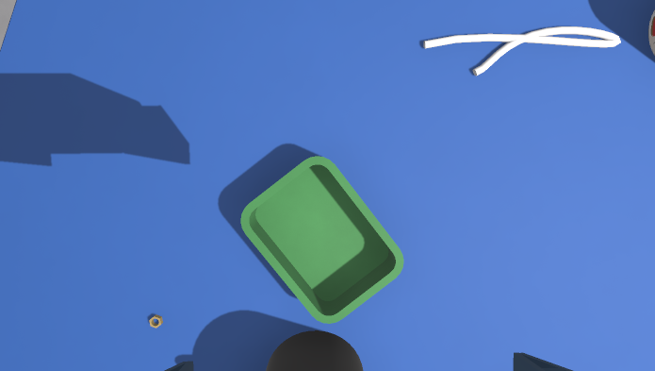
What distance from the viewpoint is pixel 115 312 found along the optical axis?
1.267ft

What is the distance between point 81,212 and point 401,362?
319 mm

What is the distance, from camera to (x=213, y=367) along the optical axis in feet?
1.29

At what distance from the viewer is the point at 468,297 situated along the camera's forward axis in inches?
15.48

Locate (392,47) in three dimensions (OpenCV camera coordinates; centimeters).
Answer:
(5.7, -12.0, 37.6)

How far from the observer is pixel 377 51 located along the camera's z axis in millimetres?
376

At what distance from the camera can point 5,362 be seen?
1.269 ft

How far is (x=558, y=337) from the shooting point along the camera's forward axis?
1.306 feet

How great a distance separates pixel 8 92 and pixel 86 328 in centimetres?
21.4

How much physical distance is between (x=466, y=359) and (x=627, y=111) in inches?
10.66

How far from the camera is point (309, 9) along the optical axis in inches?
14.65

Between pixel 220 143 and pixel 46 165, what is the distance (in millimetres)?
150

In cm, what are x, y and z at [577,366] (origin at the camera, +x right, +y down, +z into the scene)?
(24.0, 17.4, 40.1)

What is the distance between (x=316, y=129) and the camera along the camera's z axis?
379 mm
